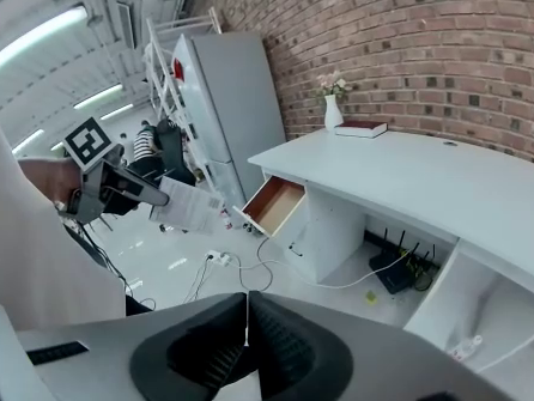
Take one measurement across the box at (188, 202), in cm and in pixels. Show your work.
Physical size ≈ 8.5 cm
Endpoints: (180, 228), (194, 187)
Size in the image = √((194 - 180)² + (228 - 187)²) = 43 px
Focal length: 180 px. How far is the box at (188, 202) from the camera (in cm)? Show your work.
Distance from the camera = focal length · physical size / size in the image = 180 · 8.5 / 43 = 35.6 cm
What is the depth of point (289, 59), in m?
1.095
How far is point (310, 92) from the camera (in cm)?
111.3
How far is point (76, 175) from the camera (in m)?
0.214
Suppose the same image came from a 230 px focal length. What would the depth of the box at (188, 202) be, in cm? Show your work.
Distance from the camera = focal length · physical size / size in the image = 230 · 8.5 / 43 = 45.5 cm
